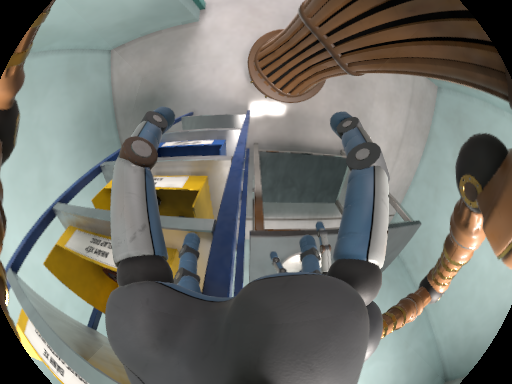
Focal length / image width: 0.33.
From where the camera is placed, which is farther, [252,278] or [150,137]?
[252,278]

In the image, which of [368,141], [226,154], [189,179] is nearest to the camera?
[368,141]

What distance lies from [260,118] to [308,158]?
564 mm

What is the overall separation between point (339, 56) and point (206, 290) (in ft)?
2.487

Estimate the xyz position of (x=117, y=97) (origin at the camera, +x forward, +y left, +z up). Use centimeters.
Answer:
(116.9, 148.6, 101.4)

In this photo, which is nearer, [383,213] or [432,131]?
[383,213]

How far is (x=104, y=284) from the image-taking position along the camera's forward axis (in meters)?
0.331

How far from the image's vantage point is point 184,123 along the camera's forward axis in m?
1.150

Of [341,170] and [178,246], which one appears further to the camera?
[341,170]

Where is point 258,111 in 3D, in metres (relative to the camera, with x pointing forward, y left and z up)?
(1.392, -0.022, 0.720)

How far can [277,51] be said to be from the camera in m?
0.741

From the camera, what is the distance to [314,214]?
209.2 cm

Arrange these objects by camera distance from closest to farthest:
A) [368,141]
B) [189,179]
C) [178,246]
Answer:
[368,141], [178,246], [189,179]

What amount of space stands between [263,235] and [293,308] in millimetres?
600

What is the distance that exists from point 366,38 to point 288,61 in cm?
67.3

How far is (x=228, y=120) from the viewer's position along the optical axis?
1.157 meters

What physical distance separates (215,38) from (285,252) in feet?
5.452

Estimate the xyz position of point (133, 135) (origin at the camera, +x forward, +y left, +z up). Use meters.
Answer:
(0.076, 0.071, 0.033)

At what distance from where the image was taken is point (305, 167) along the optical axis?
4.883 ft

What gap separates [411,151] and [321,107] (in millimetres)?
1522

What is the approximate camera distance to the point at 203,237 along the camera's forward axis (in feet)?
0.763

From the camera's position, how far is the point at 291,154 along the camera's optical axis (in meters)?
1.417

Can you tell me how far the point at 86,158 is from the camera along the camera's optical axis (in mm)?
976
